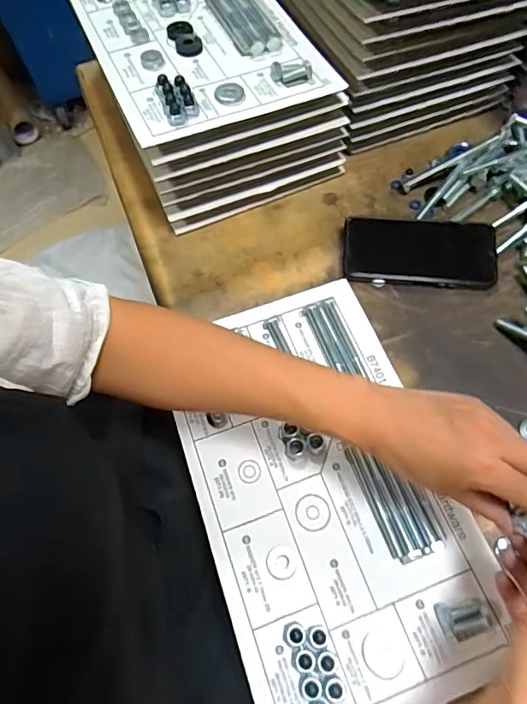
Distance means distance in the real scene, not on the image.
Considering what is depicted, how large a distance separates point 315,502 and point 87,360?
0.235 m

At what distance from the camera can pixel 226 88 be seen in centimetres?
51.2

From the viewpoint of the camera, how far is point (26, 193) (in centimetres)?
158.3

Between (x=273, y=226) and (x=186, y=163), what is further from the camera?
(x=273, y=226)

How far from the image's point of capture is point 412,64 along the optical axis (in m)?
0.555

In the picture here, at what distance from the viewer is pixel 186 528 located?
1.571 feet

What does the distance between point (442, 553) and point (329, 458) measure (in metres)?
0.123

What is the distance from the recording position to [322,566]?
16.57 inches

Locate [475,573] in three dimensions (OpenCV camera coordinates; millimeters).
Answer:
(179, 187, 418)

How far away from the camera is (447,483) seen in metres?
0.322

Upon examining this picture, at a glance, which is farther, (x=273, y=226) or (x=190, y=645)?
(x=273, y=226)

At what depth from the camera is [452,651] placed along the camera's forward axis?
39.2 centimetres

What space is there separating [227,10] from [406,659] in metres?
0.684

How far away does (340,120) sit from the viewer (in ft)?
1.802

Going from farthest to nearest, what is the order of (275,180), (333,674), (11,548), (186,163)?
(275,180) → (186,163) → (333,674) → (11,548)

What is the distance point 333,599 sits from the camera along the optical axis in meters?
0.410

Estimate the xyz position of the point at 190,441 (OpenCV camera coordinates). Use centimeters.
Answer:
(-7.0, 8.6, 47.2)

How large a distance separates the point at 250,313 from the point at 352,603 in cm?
29.1

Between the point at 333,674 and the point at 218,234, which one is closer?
the point at 333,674

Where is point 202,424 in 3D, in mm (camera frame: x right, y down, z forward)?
(-60, 70, 480)

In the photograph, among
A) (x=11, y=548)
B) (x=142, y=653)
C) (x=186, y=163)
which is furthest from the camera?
(x=186, y=163)

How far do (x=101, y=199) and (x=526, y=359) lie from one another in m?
1.414

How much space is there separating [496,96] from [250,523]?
2.033 feet
